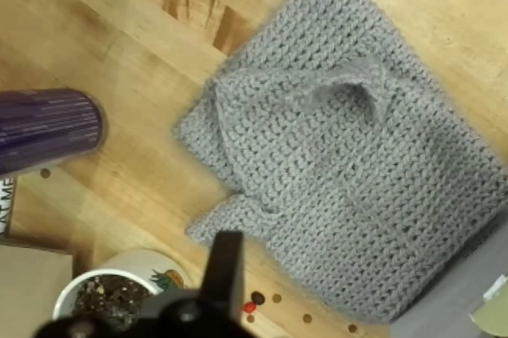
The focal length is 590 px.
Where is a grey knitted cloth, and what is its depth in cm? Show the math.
Pixel: (324, 127)
Endpoints: (261, 240), (425, 70)
Span in the image = sqrt((425 - 261)**2 + (240 - 70)**2) = 236 px
Actual span ~ 14.7 cm
Depth = focal length * actual span / span in the image = 590 * 14.7 / 236 = 36.8 cm
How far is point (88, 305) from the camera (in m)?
0.39
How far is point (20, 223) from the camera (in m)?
0.42
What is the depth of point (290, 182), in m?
0.37
